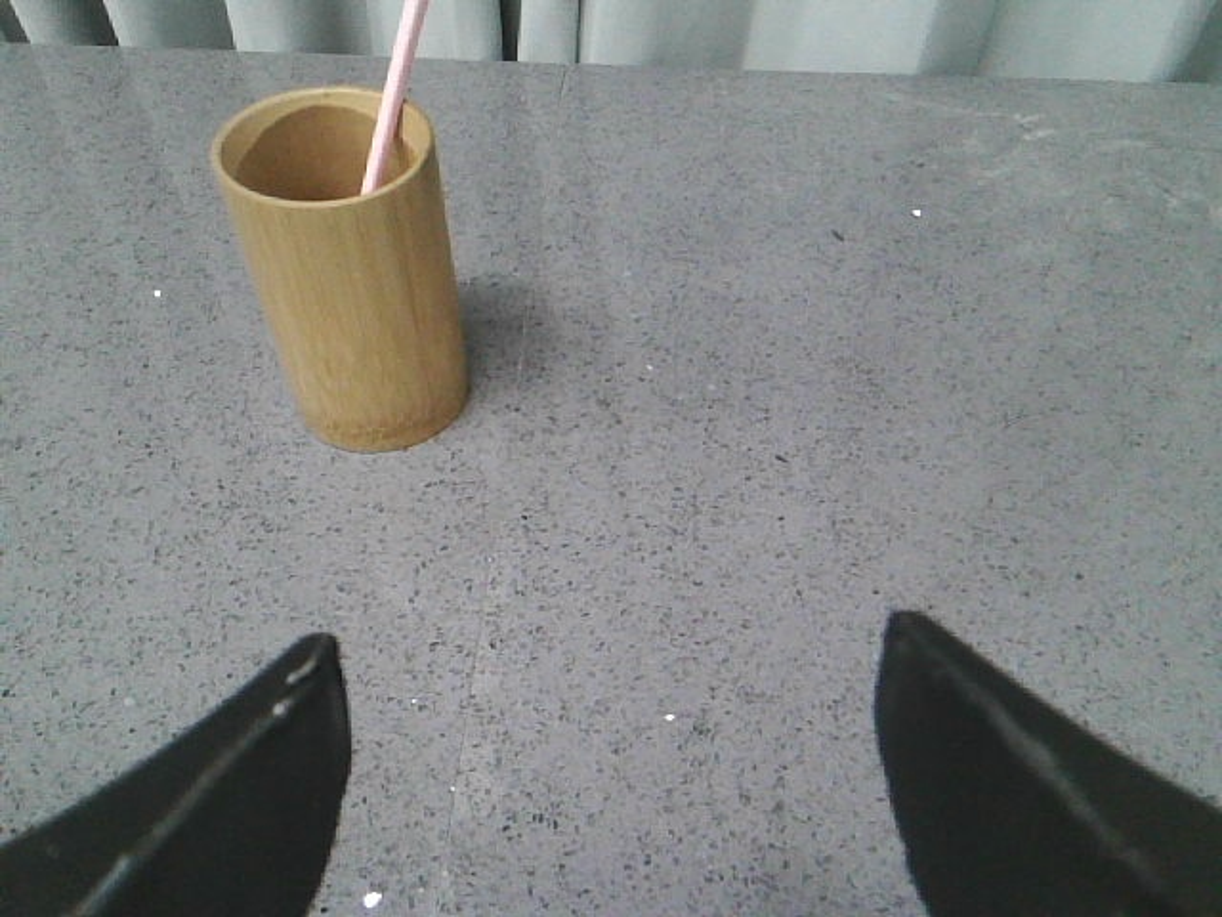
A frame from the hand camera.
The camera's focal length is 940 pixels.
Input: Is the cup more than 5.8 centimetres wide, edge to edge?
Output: yes
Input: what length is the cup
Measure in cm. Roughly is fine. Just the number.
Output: 15
